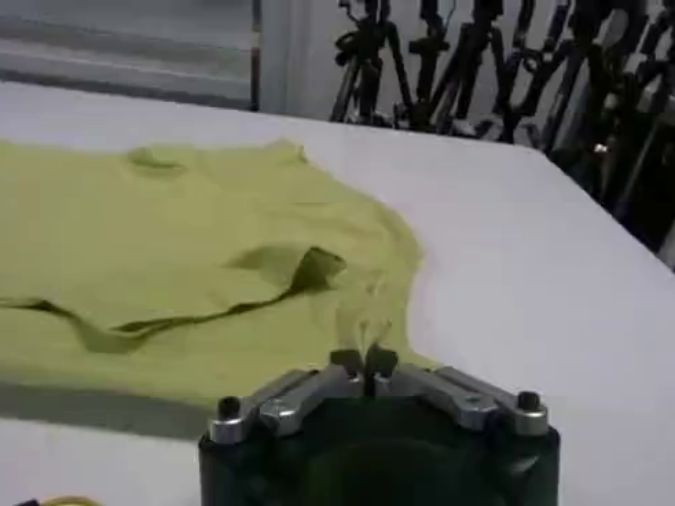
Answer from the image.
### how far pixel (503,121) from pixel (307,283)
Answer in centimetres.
117.4

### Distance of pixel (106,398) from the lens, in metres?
0.209

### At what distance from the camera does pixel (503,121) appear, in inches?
50.5

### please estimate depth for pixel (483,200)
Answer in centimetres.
46.3

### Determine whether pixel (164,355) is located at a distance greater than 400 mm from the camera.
no

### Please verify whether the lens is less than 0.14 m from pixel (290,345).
no

